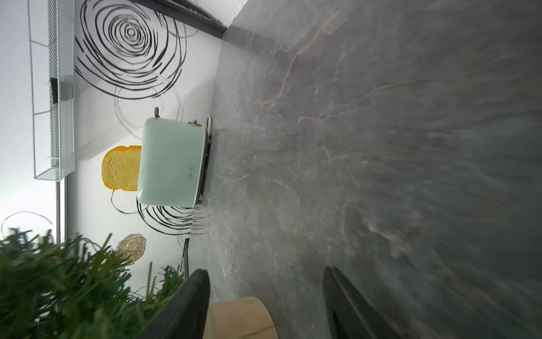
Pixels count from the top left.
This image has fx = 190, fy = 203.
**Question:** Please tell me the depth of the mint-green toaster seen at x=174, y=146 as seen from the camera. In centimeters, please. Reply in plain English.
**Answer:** The camera sees the mint-green toaster seen at x=174, y=146 at a depth of 49.0 centimeters.

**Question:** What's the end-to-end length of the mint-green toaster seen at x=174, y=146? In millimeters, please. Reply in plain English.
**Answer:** The estimated length of the mint-green toaster seen at x=174, y=146 is 219 millimeters.

